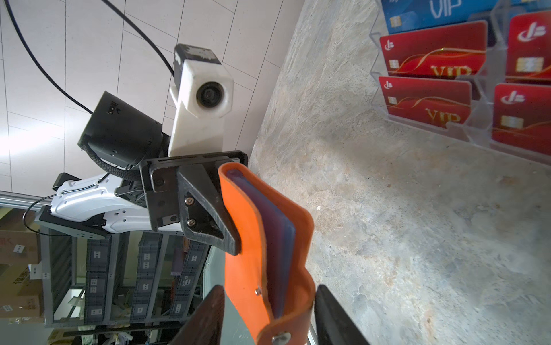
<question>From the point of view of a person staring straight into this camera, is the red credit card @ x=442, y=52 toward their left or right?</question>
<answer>left</answer>
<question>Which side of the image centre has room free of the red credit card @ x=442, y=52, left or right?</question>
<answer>left</answer>
